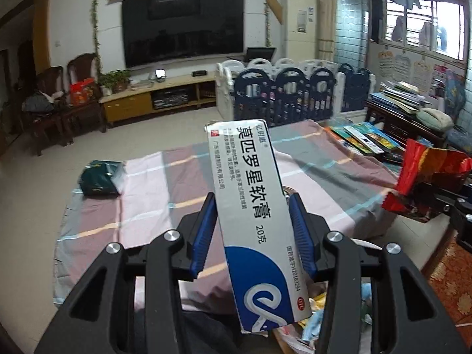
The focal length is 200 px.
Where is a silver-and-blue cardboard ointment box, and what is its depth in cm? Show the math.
Position in the image: (254, 219)
Endpoints: (220, 231), (290, 216)
Apparent size = √((290 − 220)² + (231 − 216)²) = 72 px
Real size ≈ 3.8 cm
Distance = focal length × real size ÷ apparent size = 200 × 3.8 ÷ 72 = 10.6 cm
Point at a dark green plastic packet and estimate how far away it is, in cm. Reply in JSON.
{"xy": [98, 178], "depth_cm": 47.9}
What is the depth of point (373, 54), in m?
3.16
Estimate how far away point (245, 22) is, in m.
2.53
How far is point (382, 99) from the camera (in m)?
0.96
